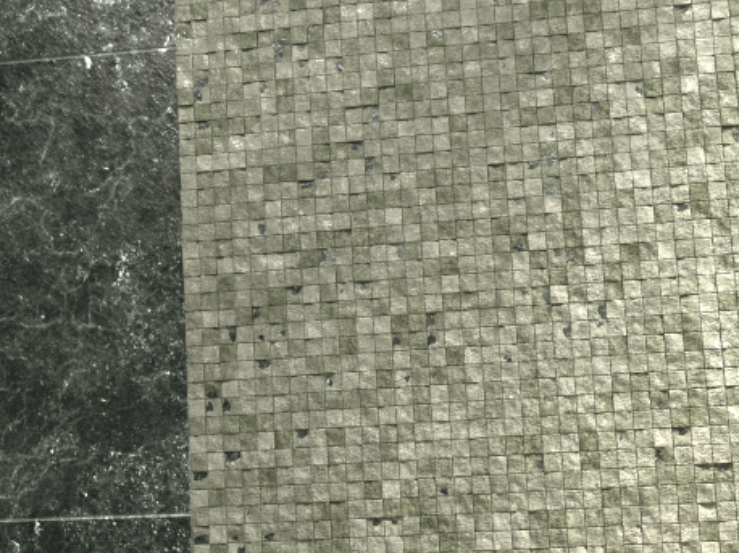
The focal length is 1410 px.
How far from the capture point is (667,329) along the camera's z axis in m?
1.54

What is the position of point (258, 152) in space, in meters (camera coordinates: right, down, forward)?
(-0.13, -0.15, 1.67)

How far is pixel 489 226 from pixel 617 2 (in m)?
0.29

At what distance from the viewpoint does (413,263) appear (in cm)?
161

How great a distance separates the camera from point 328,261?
164 cm

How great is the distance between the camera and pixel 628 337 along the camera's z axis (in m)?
1.55

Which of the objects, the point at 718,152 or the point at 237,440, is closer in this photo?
the point at 718,152

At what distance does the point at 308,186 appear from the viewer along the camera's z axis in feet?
5.42

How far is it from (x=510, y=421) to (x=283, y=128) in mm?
432

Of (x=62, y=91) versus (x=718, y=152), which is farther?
(x=62, y=91)

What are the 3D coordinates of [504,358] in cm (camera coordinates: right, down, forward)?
(15, 9, 159)

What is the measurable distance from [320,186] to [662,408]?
18.3 inches

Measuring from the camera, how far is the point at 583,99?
1.58m

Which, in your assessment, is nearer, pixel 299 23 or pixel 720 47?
pixel 720 47

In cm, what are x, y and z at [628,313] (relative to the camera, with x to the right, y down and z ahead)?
(29, 4, 156)

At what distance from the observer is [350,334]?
163 centimetres

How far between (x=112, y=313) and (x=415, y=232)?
14.9 inches

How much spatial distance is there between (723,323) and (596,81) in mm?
306

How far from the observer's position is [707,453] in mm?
1524

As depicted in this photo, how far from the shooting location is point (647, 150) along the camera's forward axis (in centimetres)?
156

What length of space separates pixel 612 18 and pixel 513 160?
20 cm
